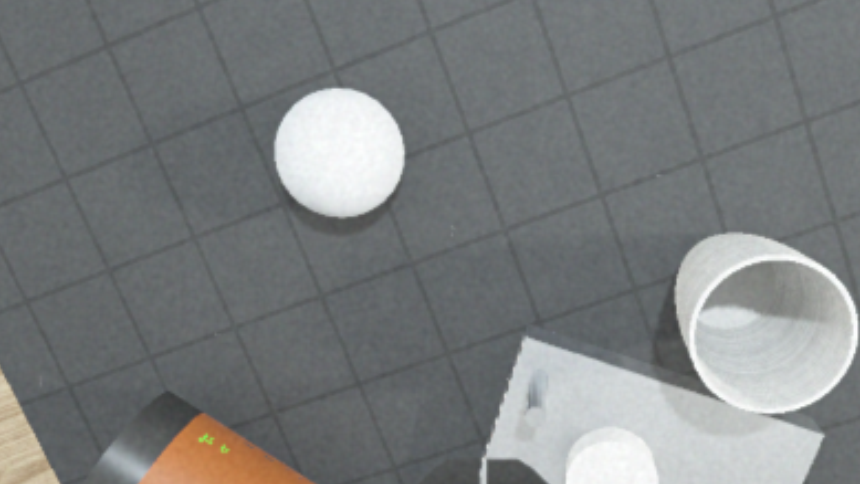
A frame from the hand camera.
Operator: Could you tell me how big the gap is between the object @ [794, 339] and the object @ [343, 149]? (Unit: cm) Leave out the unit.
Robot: 10
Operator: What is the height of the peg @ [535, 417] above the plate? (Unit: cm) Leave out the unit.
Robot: 4
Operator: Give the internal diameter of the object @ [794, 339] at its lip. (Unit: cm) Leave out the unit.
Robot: 4
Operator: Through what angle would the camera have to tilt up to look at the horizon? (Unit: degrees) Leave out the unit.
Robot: 77
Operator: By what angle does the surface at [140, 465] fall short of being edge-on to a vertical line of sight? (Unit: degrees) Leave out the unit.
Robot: 51
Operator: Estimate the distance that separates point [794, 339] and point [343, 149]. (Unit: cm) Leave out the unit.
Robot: 16
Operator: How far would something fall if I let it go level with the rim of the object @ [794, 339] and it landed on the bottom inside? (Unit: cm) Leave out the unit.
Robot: 7
